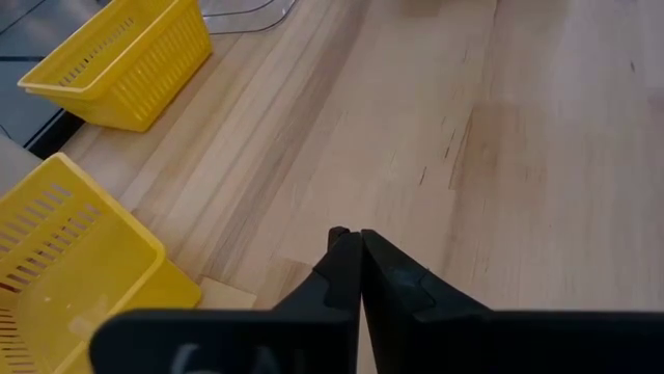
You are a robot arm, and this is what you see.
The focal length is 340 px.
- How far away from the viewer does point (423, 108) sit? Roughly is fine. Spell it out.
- Nine inches
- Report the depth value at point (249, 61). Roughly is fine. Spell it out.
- Thirteen inches
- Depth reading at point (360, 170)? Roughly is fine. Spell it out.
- Nine inches
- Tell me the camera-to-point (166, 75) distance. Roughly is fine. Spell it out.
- Thirteen inches
